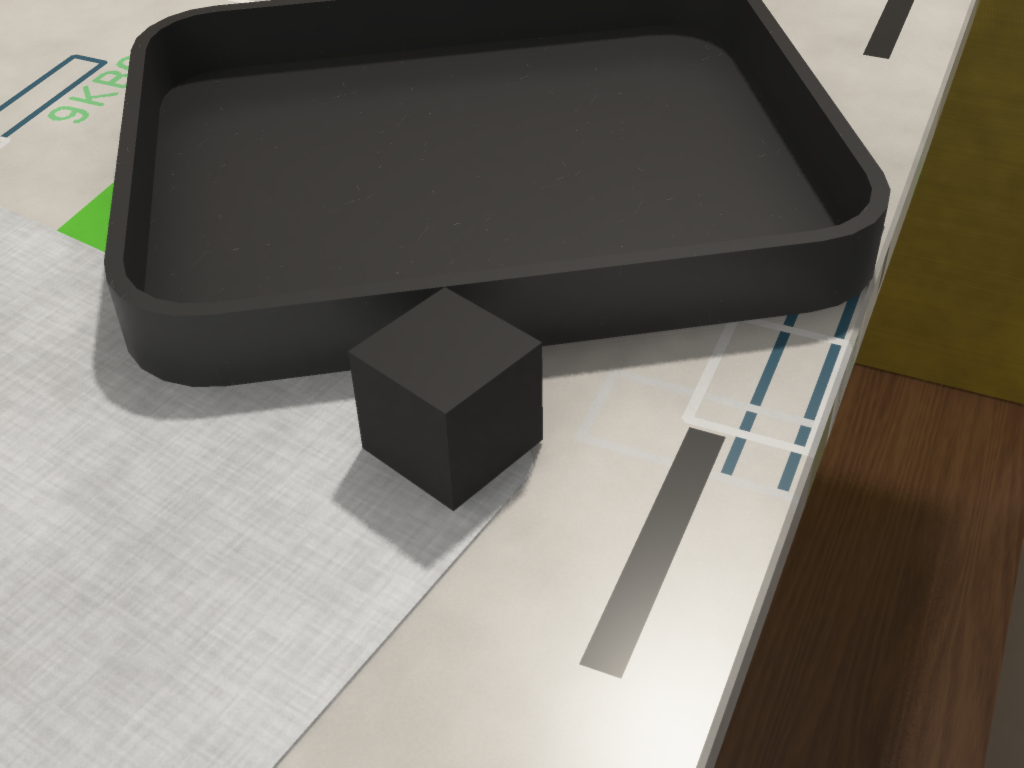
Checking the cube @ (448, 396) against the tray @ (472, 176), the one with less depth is the cube.
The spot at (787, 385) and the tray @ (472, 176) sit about 0.173 meters from each other.
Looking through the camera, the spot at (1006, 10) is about 1.269 meters away.
